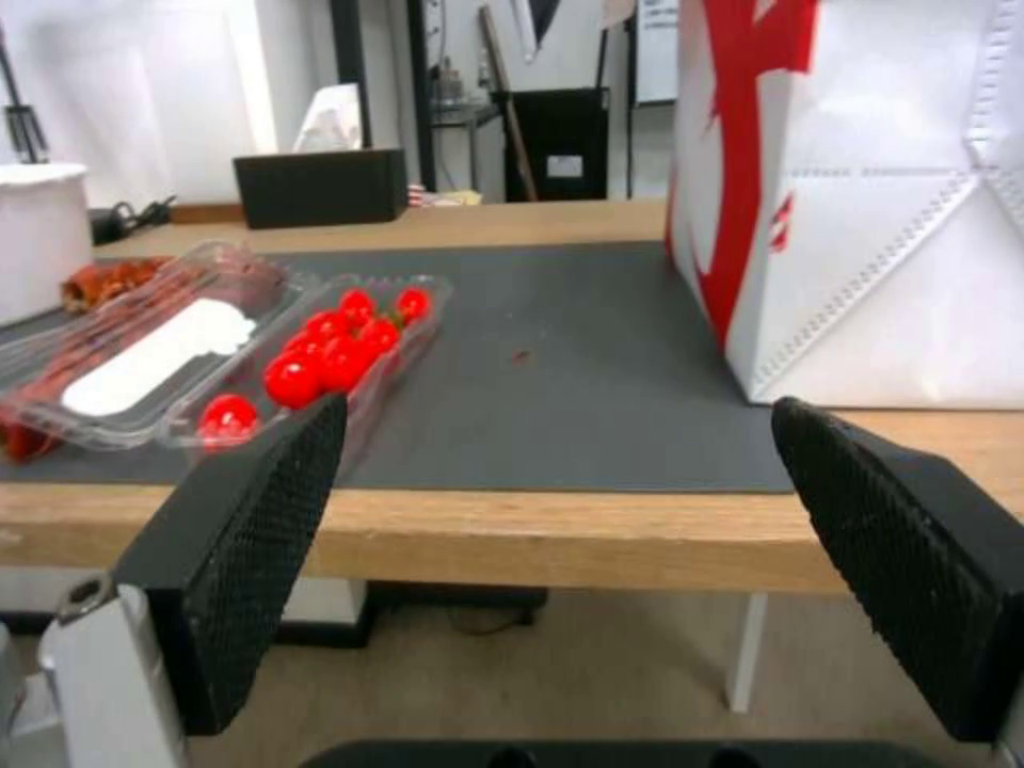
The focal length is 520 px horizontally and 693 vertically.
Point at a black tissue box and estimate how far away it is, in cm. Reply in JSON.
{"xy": [310, 188], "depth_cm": 75.5}
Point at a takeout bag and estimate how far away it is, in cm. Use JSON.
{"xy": [844, 236], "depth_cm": 25.1}
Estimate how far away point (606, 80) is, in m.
2.63
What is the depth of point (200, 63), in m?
0.76
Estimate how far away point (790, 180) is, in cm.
24.7
